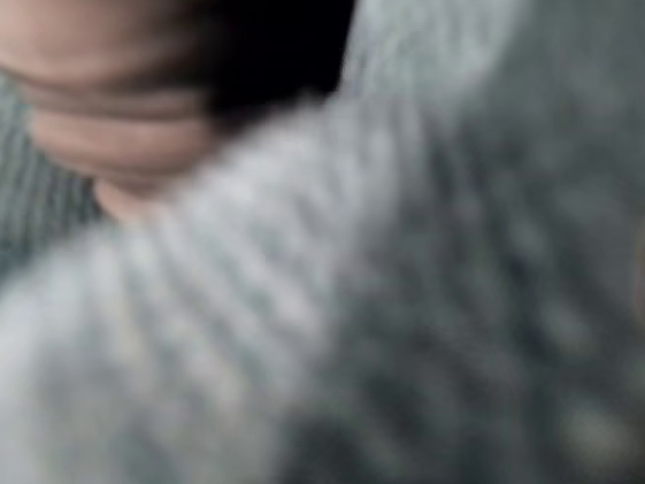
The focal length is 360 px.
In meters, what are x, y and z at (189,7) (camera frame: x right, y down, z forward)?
(-0.015, -0.027, 0.043)

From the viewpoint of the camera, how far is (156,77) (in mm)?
46

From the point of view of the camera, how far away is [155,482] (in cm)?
2.6

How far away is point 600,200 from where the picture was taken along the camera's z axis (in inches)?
1.13

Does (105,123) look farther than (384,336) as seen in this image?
Yes

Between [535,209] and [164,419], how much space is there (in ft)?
0.102

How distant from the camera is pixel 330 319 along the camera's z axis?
0.030 metres

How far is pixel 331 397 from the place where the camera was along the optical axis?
28mm

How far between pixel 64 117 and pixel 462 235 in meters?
0.060

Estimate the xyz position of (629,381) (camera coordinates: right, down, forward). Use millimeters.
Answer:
(18, 8, 21)

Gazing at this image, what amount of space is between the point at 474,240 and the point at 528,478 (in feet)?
0.045

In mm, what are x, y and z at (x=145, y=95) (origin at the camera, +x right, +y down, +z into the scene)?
(-23, -19, 48)

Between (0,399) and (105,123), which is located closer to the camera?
(0,399)

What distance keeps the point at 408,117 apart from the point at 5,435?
3.8 centimetres

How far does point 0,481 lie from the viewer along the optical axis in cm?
2.6

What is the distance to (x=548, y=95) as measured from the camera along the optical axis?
2.4cm

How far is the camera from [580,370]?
2.3 centimetres

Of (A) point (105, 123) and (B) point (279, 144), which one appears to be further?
(A) point (105, 123)

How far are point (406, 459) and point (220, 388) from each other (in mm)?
15

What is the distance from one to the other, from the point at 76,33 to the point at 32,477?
4.6cm

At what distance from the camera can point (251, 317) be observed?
1.18 inches
